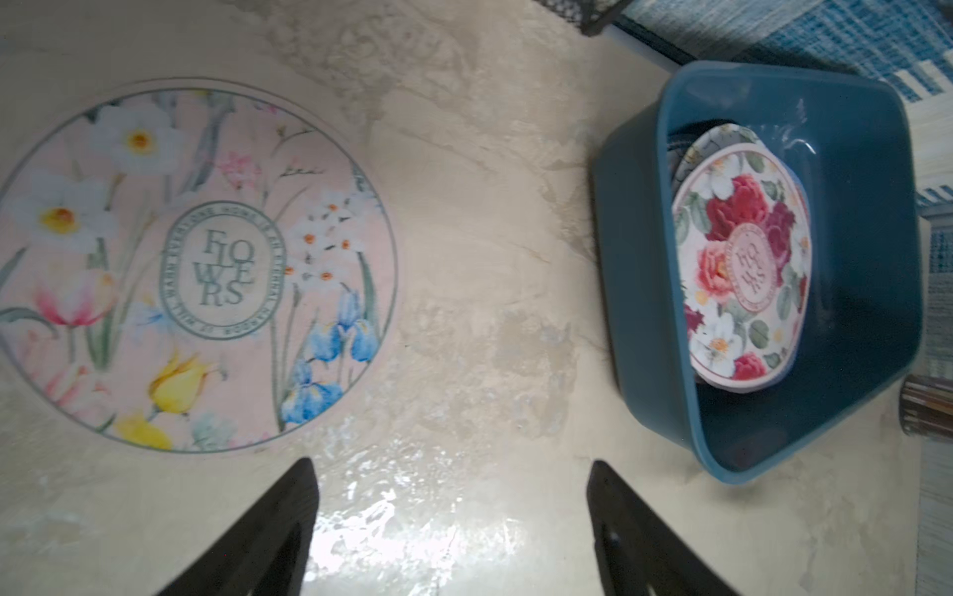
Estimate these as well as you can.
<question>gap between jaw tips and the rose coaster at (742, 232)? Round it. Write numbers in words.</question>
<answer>twenty-nine centimetres</answer>
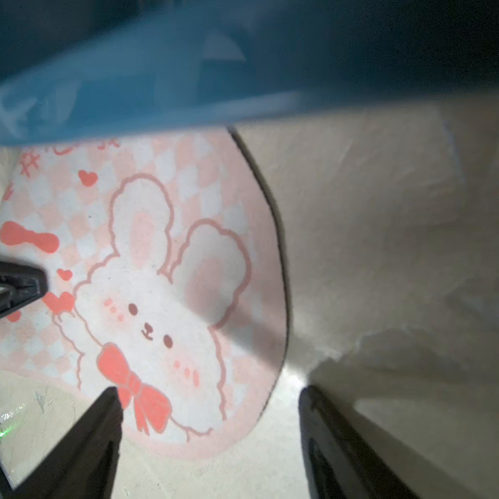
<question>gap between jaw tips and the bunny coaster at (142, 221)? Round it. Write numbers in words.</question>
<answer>eight centimetres</answer>
